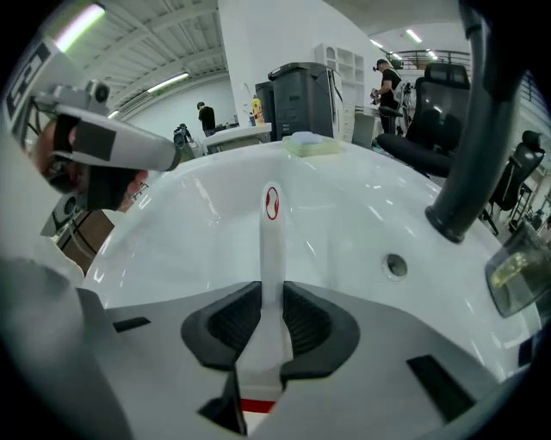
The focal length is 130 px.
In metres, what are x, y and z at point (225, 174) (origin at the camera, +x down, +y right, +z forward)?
(-0.086, -0.093, 0.238)

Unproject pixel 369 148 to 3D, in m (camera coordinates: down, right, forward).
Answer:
(-1.349, 1.855, 1.994)

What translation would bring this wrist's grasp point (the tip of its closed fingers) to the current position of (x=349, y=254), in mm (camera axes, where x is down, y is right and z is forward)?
(-13, 90, 20)

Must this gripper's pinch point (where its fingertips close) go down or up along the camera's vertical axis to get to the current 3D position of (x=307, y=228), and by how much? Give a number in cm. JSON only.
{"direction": "up", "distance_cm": 3.7}

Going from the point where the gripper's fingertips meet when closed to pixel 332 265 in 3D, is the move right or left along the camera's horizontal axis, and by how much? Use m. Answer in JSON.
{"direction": "right", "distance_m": 0.080}

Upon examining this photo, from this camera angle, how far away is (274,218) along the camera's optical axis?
0.401ft

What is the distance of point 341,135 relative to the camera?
1236 millimetres

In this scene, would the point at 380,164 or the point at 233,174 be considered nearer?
the point at 380,164

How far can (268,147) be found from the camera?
0.283 metres

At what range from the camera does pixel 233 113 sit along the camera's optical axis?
356.8 cm

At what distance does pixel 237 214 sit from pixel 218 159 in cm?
12.8

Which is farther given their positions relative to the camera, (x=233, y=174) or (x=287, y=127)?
(x=287, y=127)

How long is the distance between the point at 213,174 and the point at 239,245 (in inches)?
5.62

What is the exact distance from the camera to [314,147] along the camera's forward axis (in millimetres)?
198

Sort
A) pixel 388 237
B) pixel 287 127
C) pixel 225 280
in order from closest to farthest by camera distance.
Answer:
pixel 388 237 < pixel 225 280 < pixel 287 127

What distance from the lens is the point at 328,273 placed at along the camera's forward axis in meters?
0.149

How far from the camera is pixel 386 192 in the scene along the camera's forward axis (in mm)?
112

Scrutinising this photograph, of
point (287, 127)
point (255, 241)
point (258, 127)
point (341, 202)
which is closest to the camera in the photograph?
point (341, 202)

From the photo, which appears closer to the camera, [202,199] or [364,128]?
[202,199]

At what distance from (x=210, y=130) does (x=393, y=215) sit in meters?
4.556

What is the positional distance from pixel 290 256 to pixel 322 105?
56.03 inches

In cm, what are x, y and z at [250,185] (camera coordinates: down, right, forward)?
(-6.7, -4.6, 25.7)

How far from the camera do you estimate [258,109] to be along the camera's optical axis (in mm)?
737

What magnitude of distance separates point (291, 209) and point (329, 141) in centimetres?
14.8

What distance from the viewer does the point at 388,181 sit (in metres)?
0.121

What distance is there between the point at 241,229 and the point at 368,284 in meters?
0.215

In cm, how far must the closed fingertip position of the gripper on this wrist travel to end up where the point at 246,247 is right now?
11.5
